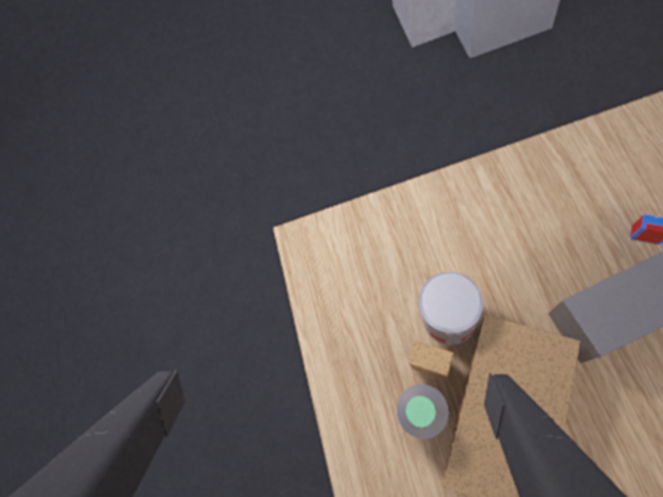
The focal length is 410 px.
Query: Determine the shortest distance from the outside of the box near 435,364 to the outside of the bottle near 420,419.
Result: 16 millimeters.
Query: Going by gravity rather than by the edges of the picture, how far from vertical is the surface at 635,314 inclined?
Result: 90°.
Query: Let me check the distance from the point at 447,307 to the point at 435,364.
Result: 67 millimeters.
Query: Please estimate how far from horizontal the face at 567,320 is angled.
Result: 89°.
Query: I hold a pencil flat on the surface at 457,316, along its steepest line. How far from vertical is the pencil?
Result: 90°.
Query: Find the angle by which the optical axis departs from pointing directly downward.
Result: 26°.
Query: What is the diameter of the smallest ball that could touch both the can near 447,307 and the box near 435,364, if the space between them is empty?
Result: 19 millimeters.
